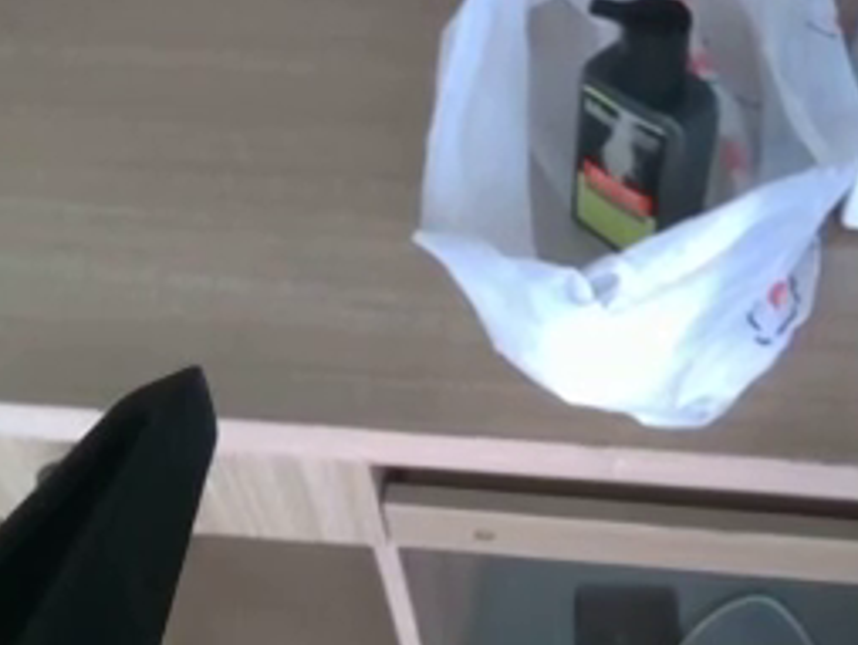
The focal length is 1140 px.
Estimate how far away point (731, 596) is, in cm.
121.6
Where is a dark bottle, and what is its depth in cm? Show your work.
Pixel: (646, 109)
Edge pixels: (578, 118), (716, 128)
Span in pixels = sqrt((716 - 578)^2 + (128 - 118)^2) = 138 px
Actual span: about 6.3 cm
Depth = focal length * actual span / span in pixels = 1140 * 6.3 / 138 = 52.0 cm
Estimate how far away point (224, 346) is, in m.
0.534
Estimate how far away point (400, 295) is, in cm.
55.3
